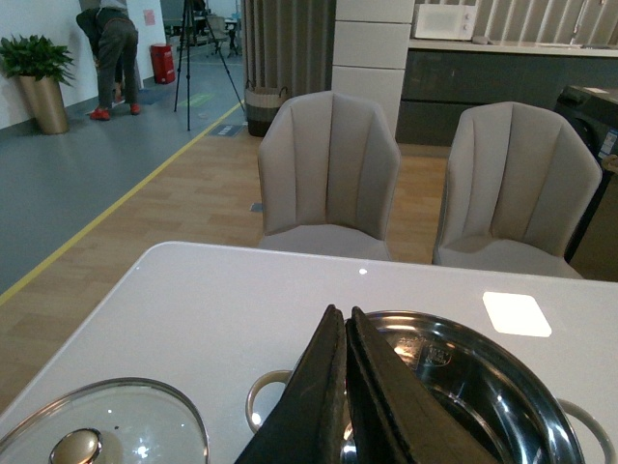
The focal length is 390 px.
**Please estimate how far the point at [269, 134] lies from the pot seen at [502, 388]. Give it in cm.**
109.1 centimetres

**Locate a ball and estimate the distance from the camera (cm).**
not in this picture

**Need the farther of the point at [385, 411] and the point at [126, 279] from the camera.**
the point at [126, 279]

